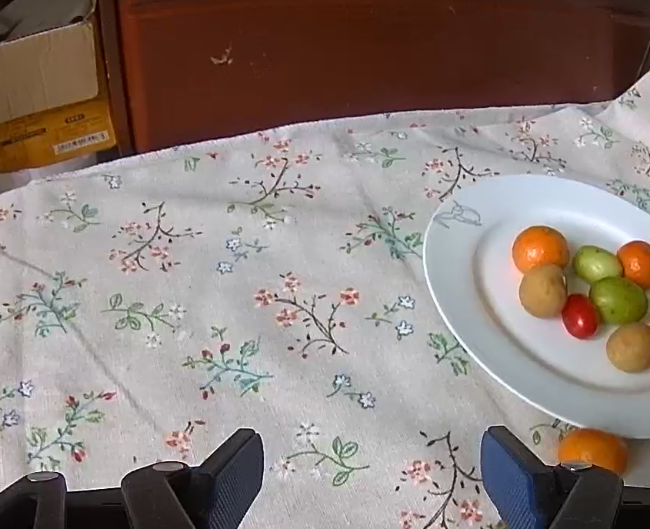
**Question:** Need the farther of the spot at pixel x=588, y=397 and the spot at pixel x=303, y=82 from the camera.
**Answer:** spot at pixel x=303, y=82

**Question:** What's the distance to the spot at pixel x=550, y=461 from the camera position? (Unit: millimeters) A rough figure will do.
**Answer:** 241

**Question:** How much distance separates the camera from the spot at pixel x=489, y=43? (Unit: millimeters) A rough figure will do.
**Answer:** 395

